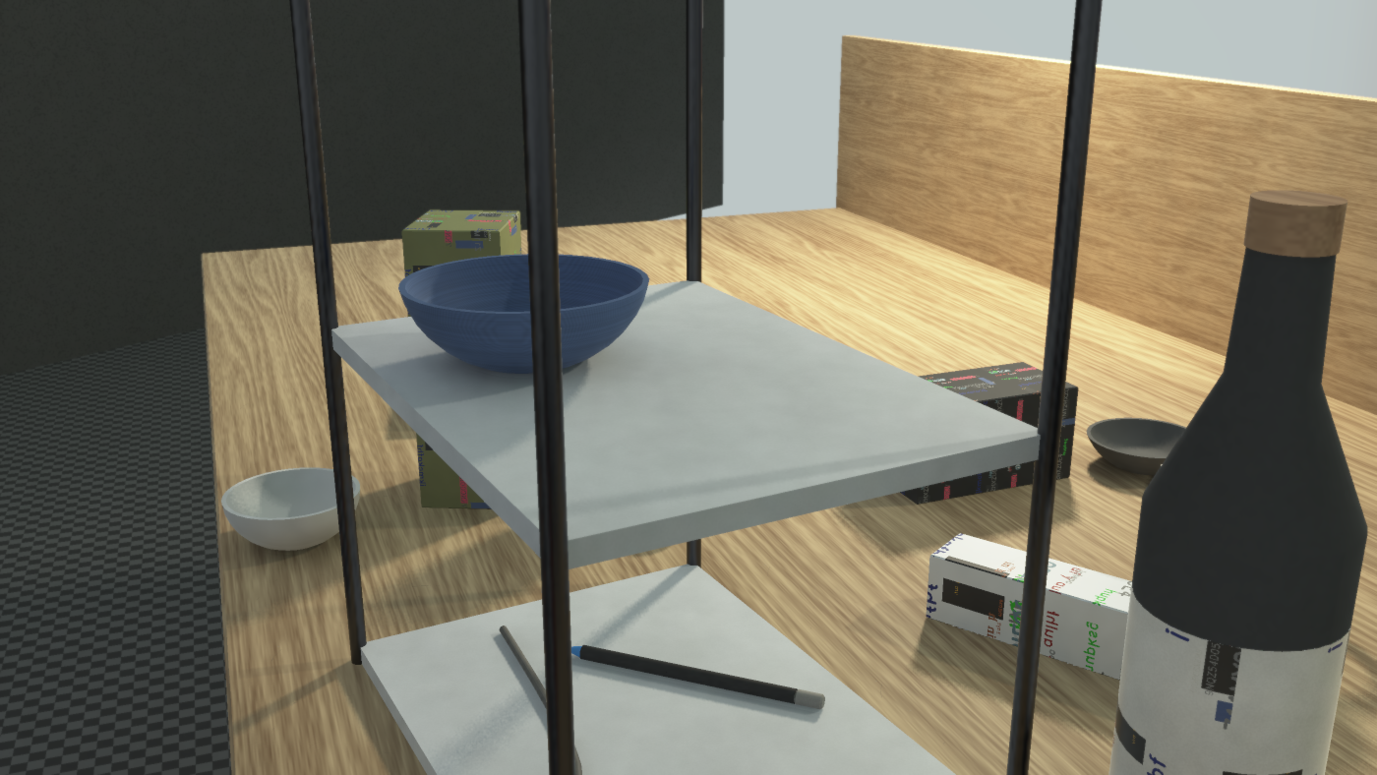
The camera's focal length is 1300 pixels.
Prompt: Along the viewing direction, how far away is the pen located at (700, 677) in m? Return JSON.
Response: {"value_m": 0.687}

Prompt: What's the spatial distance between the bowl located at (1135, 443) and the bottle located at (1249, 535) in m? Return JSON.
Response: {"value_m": 0.622}

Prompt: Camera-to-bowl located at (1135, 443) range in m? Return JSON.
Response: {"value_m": 1.041}

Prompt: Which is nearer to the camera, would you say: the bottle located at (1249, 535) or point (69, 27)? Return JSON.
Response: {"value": "bottle located at (1249, 535)"}

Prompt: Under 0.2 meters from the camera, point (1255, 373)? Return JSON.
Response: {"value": false}

